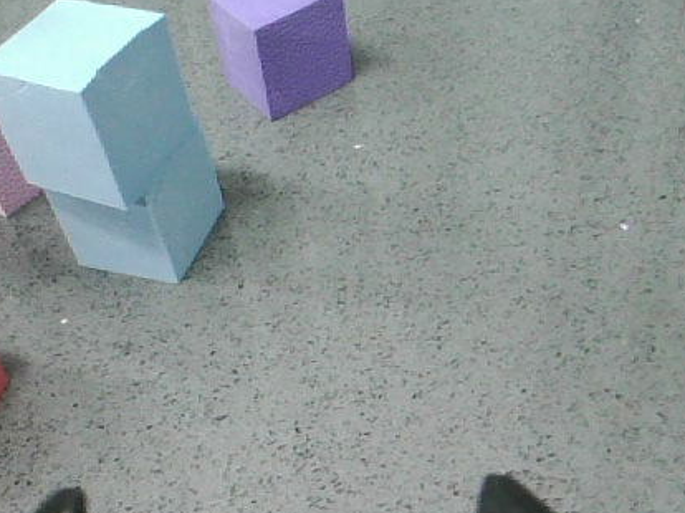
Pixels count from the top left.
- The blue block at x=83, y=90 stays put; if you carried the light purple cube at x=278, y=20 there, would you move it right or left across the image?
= left
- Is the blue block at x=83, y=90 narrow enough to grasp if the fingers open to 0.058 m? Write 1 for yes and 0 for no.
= 0
